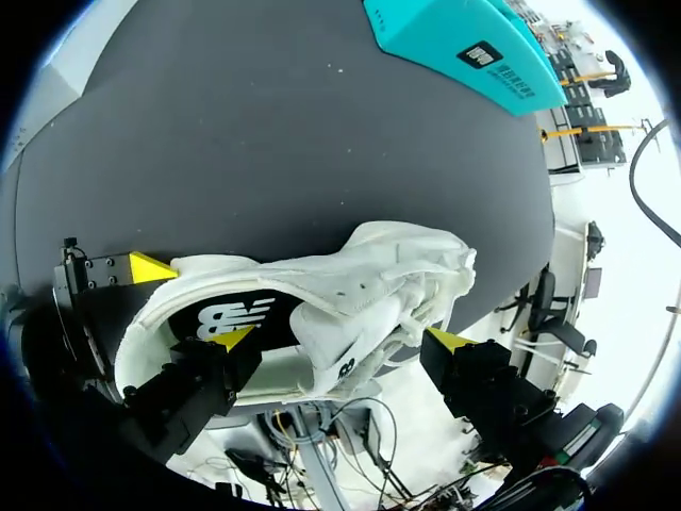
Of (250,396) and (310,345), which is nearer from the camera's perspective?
(310,345)

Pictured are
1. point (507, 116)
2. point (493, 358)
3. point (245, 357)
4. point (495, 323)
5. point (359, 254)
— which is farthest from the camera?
point (495, 323)

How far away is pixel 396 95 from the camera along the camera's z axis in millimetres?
216

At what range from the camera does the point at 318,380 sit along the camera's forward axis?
7.9cm

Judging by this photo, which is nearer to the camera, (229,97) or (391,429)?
(229,97)

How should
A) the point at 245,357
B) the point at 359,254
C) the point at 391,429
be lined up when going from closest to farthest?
the point at 245,357
the point at 359,254
the point at 391,429

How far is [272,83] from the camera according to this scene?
0.17 metres

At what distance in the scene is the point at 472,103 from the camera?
273 mm

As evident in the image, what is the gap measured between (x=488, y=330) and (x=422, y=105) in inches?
80.10

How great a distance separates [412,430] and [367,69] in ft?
7.28

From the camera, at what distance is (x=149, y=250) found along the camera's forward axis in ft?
0.46

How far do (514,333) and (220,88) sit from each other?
9.485 ft

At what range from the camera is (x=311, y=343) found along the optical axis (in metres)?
0.08

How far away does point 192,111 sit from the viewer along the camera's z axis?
14.0cm

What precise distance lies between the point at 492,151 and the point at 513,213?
125mm

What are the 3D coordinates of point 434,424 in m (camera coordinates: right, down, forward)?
(0.873, 1.639, 1.528)

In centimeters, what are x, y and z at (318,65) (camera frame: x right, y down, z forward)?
(-2.5, -19.6, 17.8)

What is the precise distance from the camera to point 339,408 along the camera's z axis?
0.73m

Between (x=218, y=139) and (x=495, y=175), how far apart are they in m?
0.39

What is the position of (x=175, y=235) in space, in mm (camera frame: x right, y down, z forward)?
(-138, -13, 149)

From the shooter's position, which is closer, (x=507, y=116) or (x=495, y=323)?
(x=507, y=116)

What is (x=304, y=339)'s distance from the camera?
8.4 cm

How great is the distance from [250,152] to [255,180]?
26 mm
